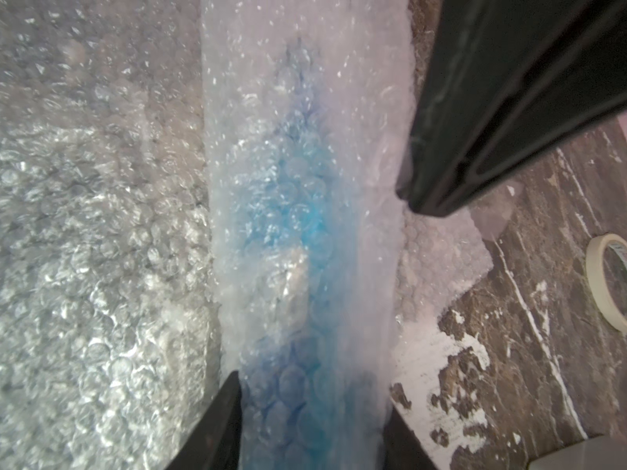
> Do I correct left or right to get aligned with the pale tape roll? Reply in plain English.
Right, I think.
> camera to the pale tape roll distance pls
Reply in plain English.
27.2 cm or so.
